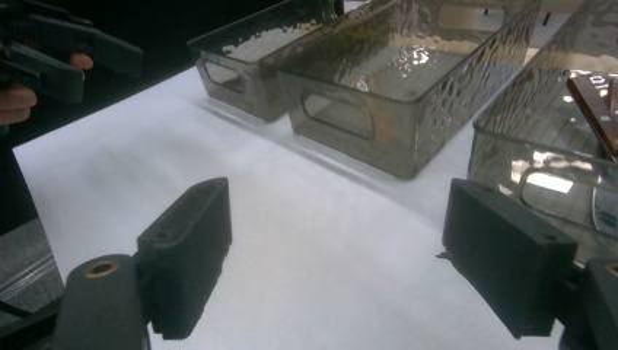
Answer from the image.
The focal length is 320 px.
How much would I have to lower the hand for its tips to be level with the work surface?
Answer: 11.6 cm.
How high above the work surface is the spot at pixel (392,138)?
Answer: 4.1 cm.
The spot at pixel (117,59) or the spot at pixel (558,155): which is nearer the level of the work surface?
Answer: The spot at pixel (558,155).
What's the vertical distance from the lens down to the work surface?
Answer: 19.9 cm.
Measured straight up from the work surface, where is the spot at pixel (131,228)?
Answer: 0.0 cm.
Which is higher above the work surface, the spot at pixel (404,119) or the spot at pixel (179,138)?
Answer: The spot at pixel (404,119).
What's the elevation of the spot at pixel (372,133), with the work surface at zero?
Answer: 3.9 cm.
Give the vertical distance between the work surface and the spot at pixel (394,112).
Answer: 6.7 cm.
